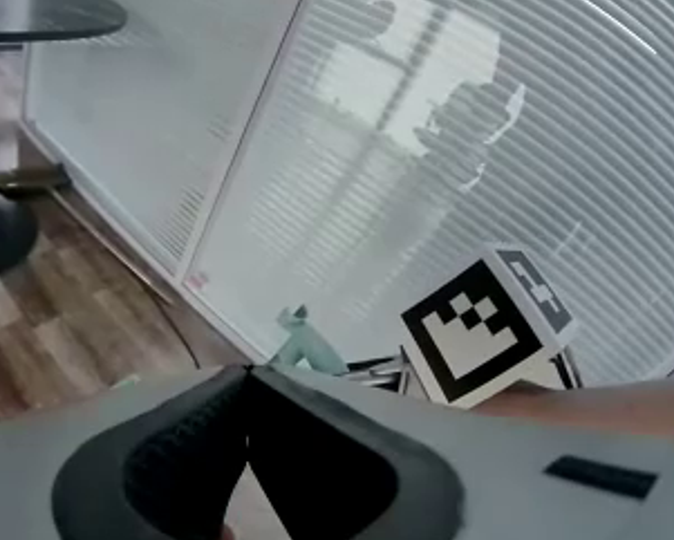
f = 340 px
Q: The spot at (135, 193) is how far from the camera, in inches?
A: 36.2 inches.
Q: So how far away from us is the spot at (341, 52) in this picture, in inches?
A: Roughly 22.8 inches.
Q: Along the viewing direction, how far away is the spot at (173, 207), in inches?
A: Somewhere near 34.8 inches.
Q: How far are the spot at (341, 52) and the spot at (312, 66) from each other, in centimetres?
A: Just about 6.6 centimetres.
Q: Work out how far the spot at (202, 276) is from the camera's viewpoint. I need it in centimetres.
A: Around 96.2 centimetres.
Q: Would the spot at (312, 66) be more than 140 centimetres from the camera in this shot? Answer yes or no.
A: No
